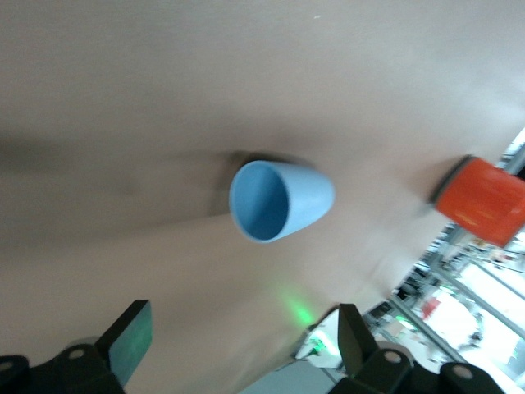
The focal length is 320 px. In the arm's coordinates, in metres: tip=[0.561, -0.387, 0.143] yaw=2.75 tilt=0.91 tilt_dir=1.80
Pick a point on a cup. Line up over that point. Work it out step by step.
Cup: at (280, 199)
Spot straight below the gripper: (138, 176)
Gap right in the image ~ 0.134 m
Gap up in the image ~ -0.097 m
Image right, in the arm's axes = (cos(yaw), sin(yaw)) = (cos(2.75), sin(2.75)) = (-0.924, 0.382)
Image up, in the arm's axes = (-sin(yaw), cos(yaw)) = (-0.382, -0.924)
Move = gap right * image right + gap up * image up = 0.134 * (-0.924, 0.382) + (-0.097) * (-0.382, -0.924) = (-0.087, 0.141) m
New position = tip + move = (0.561, -0.387) + (-0.087, 0.141) = (0.474, -0.246) m
Length of the move = sqrt((-0.087)**2 + 0.141**2) = 0.166 m
Lined up already (within 0.02 m)? 0.166 >= 0.02, so no
